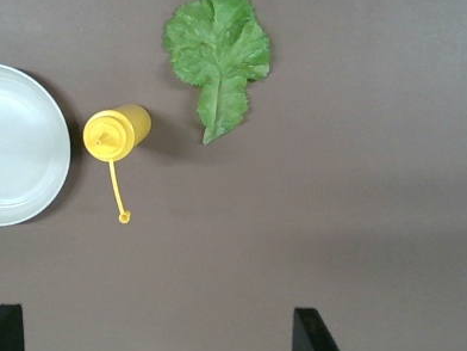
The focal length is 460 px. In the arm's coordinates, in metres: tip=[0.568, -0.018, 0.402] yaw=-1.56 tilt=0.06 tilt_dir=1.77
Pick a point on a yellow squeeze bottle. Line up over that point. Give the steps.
Yellow squeeze bottle: at (113, 130)
Going straight down, the gripper lands at: (200, 157)
Gap right in the image ≈ -0.071 m
Gap up in the image ≈ 0.046 m
Image right, in the arm's axes = (cos(yaw), sin(yaw)) = (cos(-1.56), sin(-1.56)) = (0.011, -1.000)
Image up, in the arm's axes = (-sin(yaw), cos(yaw)) = (1.000, 0.011)
Move = gap right × image right + gap up × image up = -0.071 × (0.011, -1.000) + 0.046 × (1.000, 0.011) = (0.045, 0.072) m
New position = tip + move = (0.568, -0.018) + (0.045, 0.072) = (0.613, 0.054) m
Distance to move = √(0.045² + 0.072²) = 0.085 m
Lined up before moving (within 0.02 m)? 0.085 ≥ 0.02, so no
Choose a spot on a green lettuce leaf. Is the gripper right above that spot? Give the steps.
Green lettuce leaf: at (215, 39)
Going straight down, the gripper lands at: (200, 157)
Gap right in the image ≈ 0.019 m
Gap up in the image ≈ 0.137 m
Image right, in the arm's axes = (cos(yaw), sin(yaw)) = (cos(-1.56), sin(-1.56)) = (0.011, -1.000)
Image up, in the arm's axes = (-sin(yaw), cos(yaw)) = (1.000, 0.011)
Move = gap right × image right + gap up × image up = 0.019 × (0.011, -1.000) + 0.137 × (1.000, 0.011) = (0.137, -0.017) m
New position = tip + move = (0.568, -0.018) + (0.137, -0.017) = (0.705, -0.035) m
Distance to move = √(0.137² + (-0.017)²) = 0.138 m
Lined up (within 0.02 m)? 0.138 ≥ 0.02, so no
